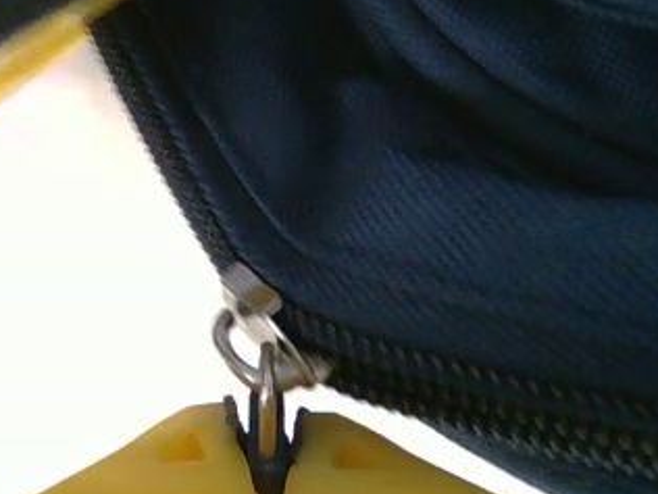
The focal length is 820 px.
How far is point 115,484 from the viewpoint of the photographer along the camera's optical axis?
75 mm

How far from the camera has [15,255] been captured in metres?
0.173

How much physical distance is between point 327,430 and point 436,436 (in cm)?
6.3

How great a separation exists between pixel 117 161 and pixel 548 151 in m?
0.090

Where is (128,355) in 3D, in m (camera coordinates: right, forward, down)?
(-0.041, 0.166, 0.022)

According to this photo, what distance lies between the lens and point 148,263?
163mm

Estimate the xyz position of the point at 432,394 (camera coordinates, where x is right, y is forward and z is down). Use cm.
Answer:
(1.2, 9.9, 1.7)

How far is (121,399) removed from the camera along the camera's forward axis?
16.7 cm

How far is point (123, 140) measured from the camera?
0.531 ft

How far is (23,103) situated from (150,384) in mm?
65

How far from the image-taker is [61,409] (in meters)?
0.172

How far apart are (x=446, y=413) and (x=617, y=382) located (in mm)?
19

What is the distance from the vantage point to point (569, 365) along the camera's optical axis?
97 millimetres

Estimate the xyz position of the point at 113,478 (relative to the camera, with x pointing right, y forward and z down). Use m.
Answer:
(-0.020, 0.076, 0.021)

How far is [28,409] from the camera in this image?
6.89 inches

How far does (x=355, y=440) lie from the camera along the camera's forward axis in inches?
3.38
